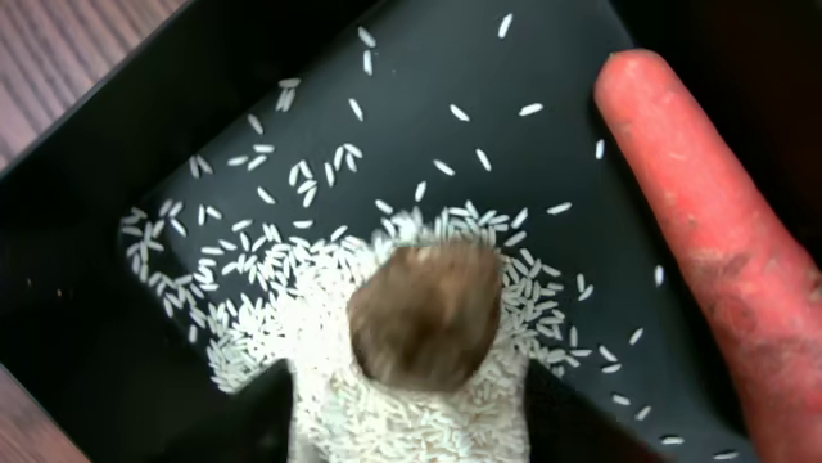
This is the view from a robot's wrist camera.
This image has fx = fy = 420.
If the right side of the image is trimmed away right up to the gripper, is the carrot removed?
yes
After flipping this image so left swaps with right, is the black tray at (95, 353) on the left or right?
right
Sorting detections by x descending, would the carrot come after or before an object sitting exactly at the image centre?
before
